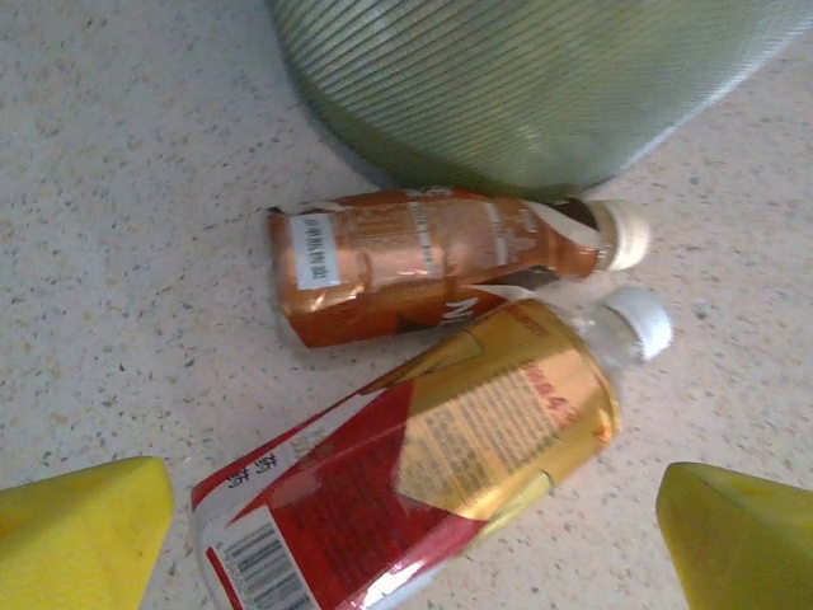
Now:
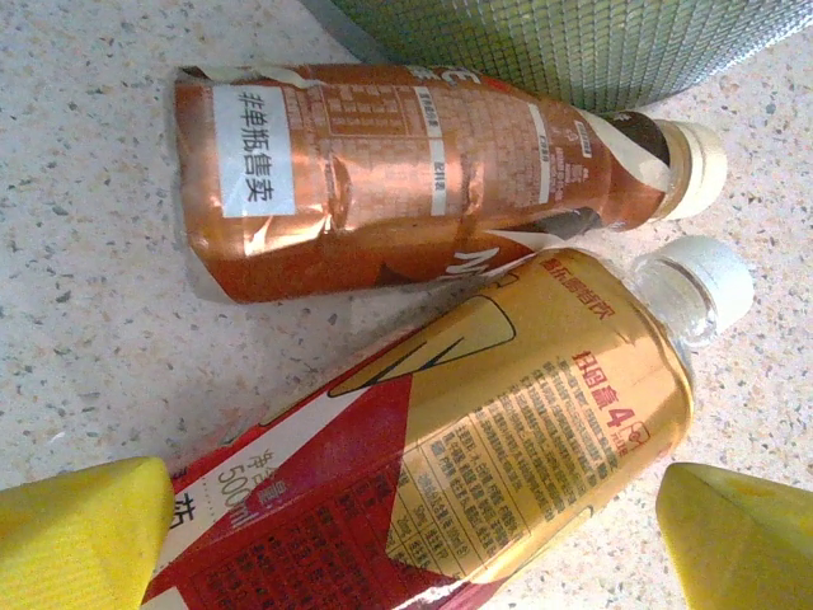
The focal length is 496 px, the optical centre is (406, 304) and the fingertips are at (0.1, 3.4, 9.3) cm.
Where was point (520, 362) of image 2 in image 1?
[484, 368]
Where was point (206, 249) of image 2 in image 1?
[288, 311]
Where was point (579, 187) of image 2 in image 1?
[530, 252]
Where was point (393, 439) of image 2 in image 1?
[401, 416]
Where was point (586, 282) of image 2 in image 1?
[531, 317]
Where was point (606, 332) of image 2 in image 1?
[544, 347]
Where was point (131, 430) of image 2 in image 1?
[235, 453]
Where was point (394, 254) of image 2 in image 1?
[405, 306]
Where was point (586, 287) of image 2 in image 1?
[531, 320]
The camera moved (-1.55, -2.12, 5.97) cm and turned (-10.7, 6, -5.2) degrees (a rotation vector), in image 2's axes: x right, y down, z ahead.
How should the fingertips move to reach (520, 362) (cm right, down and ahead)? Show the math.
Same point in image 1: (484, 368)
Lens distortion: small
Corrected for the turn = (484, 368) rotated by (10.7, -6, 5.2) degrees = (429, 279)
Parallax in x = 429 - 520 = -91 px
Pixels from centre = 429 - 406 = 23 px
Depth = (focal length * move right - pixels from centre * move ahead) / parallax = (496 * (-1.55) - 23 * 5.97) / (-91) = (-768.8 - 137.31) / (-91) = -906.11 / (-91) = 10.0 cm
Right of the camera = (x - centre x) * depth / focal length = (520 - 406) * 10.0 / 496 = 2.3 cm
Down from the camera = (y - centre y) * depth / focal length = (362 - 304) * 10.0 / 496 = 1.2 cm
Offset = (right, down, depth) - fingertips = (2.3, 1.2, 10.0) - (0.1, 3.4, 9.3) = (2.2, -2.2, 0.7) cm
Would the fingertips close on that exact spot? no
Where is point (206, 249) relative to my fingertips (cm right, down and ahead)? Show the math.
Same point in image 1: (288, 311)
Lens distortion: small
Corrected for the turn = (288, 311) rotated by (10.7, -6, 5.2) degrees = (233, 202)
Parallax in y = 202 - 249 = -47 px
Pixels from centre = 202 - 304 = -102 px
Depth = (focal length * move down - pixels from centre * move ahead) / parallax = (496 * (-2.12) - (-102) * 5.97) / (-47) = (-1051.52 - (-608.94)) / (-47) = -442.58 / (-47) = 9.4 cm
Right of the camera = (x - centre x) * depth / focal length = (206 - 406) * 9.4 / 496 = -3.8 cm
Down from the camera = (y - centre y) * depth / focal length = (249 - 304) * 9.4 / 496 = -1.0 cm
Offset = (right, down, depth) - fingertips = (-3.8, -1.0, 9.4) - (0.1, 3.4, 9.3) = (-3.9, -4.4, 0.1) cm
Would the fingertips close on that exact spot? no
